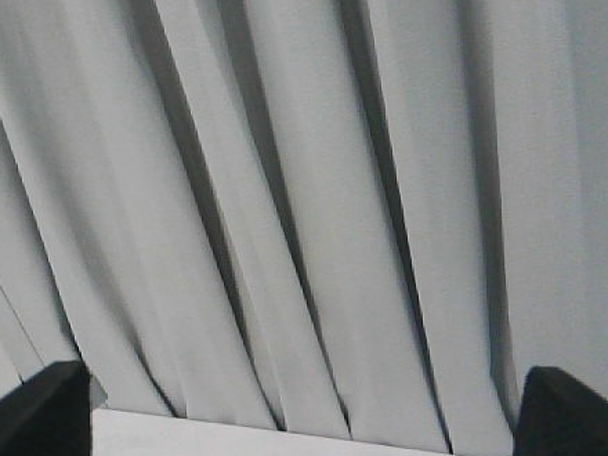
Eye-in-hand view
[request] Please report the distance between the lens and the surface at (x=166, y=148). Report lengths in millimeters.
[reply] 725 mm
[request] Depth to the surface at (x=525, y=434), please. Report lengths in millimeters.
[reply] 112 mm
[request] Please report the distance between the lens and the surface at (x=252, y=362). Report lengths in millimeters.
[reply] 822 mm
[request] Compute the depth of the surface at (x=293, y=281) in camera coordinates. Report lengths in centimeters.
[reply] 71.2 cm
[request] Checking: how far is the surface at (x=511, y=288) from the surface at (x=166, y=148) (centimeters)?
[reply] 37.8 cm
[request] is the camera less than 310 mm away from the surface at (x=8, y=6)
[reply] No
